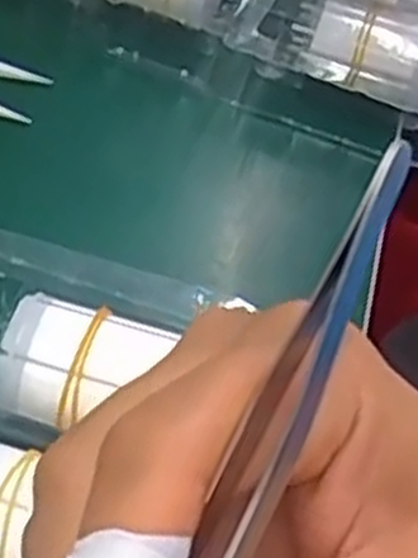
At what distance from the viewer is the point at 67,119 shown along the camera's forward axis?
1.484 feet

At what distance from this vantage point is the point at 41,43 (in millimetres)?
444

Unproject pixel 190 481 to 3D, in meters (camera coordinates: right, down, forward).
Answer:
(-0.003, 0.030, 0.152)

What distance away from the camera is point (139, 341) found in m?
0.30

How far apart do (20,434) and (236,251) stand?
193mm

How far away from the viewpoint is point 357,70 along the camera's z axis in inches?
16.23

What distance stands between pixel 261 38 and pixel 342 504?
0.29 m

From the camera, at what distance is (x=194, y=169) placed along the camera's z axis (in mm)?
450

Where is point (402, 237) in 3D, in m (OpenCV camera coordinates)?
(0.161, -0.036, 0.827)

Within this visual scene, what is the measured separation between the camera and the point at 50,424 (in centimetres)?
30.4

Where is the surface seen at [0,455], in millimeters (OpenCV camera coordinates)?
(-59, 50, 280)

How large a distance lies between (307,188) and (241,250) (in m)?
0.05

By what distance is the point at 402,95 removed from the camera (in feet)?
1.36

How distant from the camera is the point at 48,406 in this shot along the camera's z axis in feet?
0.98

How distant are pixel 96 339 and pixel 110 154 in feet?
0.57

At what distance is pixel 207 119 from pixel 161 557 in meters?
0.31

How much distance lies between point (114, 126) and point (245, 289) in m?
0.10

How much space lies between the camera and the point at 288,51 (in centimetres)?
42.4
